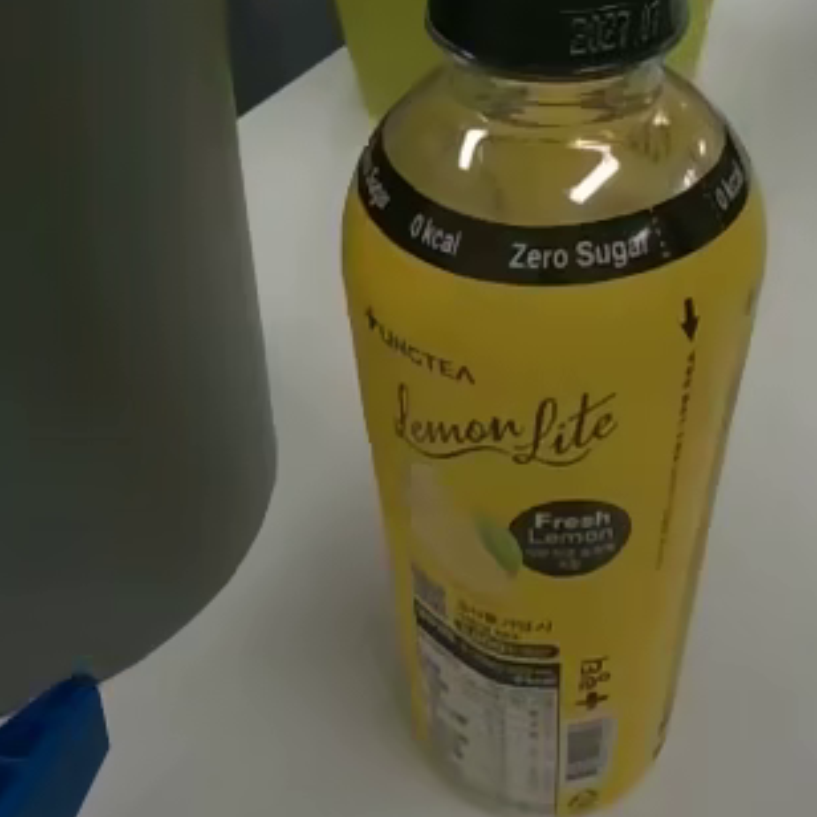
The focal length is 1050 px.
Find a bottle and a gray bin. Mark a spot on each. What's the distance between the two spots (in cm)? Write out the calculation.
Bottle: pixel (550, 290), depth ≈ 12.9 cm
Gray bin: pixel (64, 375), depth ≈ 20.6 cm
Offset in the image plane ≈ 9.2 cm
Depth offset = 20.6 - 12.9 = 7.7 cm
Distance = √(offset in the image plane² + depth offset²) = √(9.2² + 7.7²) = 12.0 cm
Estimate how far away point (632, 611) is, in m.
0.179
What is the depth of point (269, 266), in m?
0.395
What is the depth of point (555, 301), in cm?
13.0
